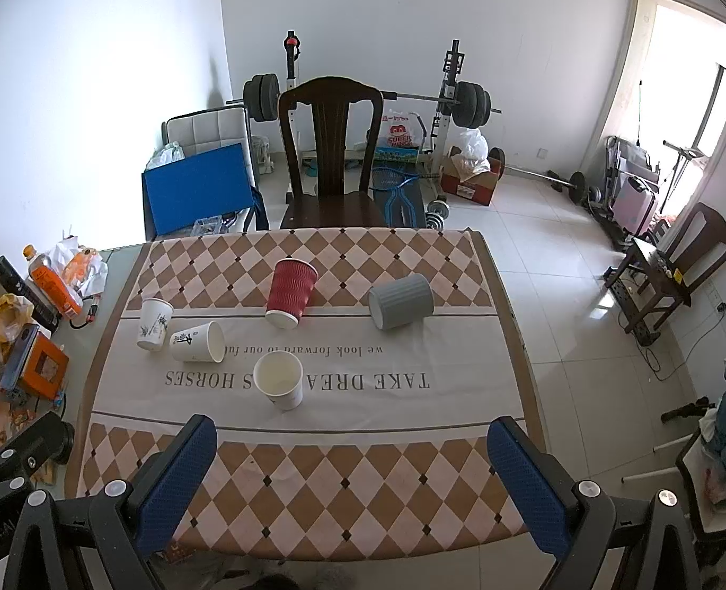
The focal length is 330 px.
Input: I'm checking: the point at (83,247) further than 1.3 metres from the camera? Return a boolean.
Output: False
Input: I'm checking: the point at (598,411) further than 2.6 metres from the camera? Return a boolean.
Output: False
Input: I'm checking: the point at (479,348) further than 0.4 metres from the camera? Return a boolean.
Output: True
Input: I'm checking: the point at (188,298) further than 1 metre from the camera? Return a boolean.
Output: False
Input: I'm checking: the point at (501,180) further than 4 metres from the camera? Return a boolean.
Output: False
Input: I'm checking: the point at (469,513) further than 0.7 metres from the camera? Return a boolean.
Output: False
